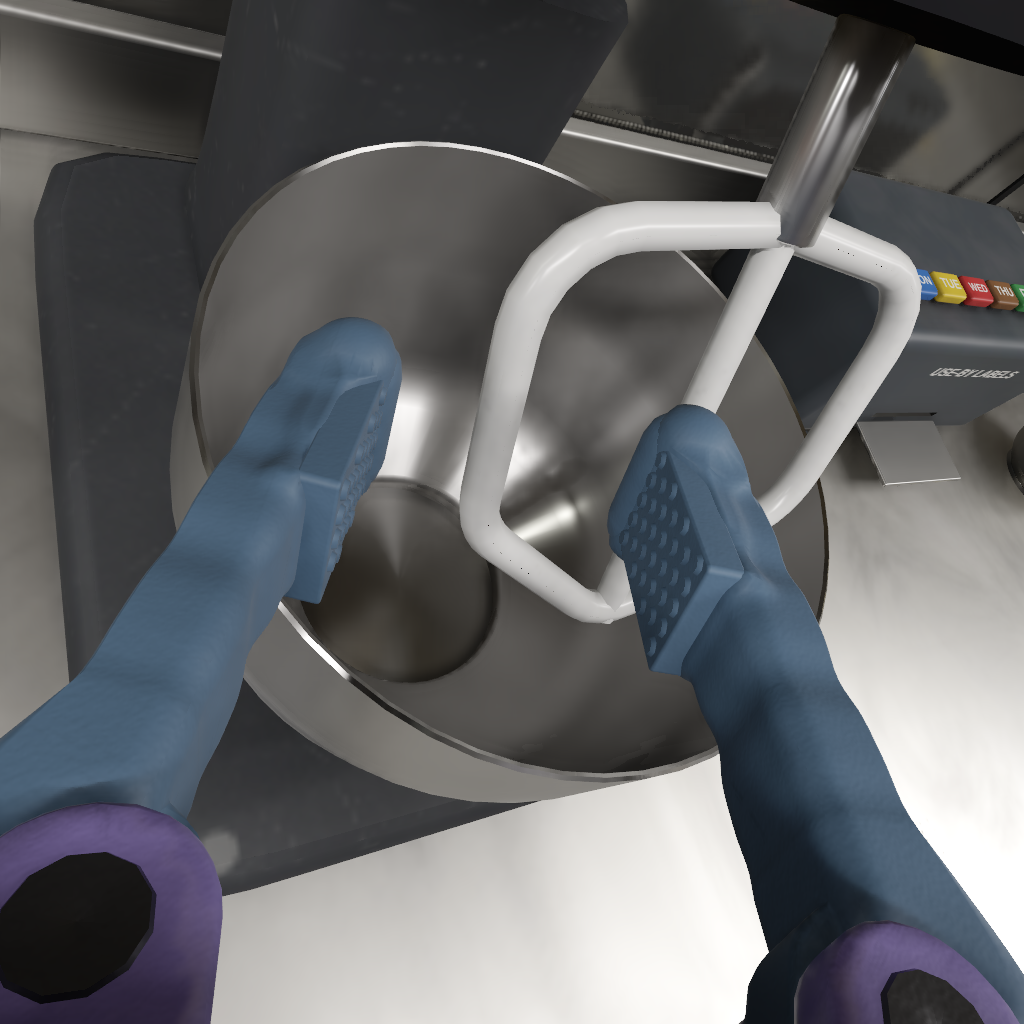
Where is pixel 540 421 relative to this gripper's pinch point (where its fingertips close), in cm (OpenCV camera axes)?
(1.3, -2.9, 21.8)

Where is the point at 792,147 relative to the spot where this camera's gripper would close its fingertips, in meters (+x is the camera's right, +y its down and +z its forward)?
(0.052, -0.055, 0.009)

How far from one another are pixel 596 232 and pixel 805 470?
10.8 centimetres

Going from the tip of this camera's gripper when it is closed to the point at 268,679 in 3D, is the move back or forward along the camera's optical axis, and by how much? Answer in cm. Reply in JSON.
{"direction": "forward", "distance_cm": 5.7}

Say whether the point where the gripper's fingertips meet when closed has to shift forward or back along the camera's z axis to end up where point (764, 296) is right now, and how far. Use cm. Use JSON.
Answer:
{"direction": "forward", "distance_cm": 2.4}

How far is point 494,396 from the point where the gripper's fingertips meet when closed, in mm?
14

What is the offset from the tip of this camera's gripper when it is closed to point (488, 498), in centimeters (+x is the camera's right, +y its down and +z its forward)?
(-0.5, 0.9, 2.4)

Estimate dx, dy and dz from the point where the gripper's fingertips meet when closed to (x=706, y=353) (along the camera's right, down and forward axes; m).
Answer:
(0.042, -0.022, 0.035)

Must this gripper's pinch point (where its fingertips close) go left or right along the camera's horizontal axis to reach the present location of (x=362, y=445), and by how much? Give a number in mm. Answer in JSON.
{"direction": "left", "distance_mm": 20}

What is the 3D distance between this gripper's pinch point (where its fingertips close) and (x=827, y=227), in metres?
0.080

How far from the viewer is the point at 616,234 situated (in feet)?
0.437

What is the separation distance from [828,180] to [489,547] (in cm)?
9.7

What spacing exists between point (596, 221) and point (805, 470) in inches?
4.28

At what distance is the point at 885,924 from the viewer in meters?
0.067

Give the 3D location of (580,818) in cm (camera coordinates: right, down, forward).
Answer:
(3.4, 15.0, 38.2)

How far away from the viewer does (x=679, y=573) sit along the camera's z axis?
0.367 ft

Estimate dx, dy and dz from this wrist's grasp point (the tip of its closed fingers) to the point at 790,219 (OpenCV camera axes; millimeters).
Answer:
(53, -43, 12)

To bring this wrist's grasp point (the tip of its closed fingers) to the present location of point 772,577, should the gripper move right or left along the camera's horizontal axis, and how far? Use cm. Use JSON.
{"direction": "right", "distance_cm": 3.6}

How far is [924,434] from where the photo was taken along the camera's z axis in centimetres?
62.8

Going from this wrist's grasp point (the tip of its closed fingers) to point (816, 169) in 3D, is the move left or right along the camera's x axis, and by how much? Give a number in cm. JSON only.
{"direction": "right", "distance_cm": 5.6}
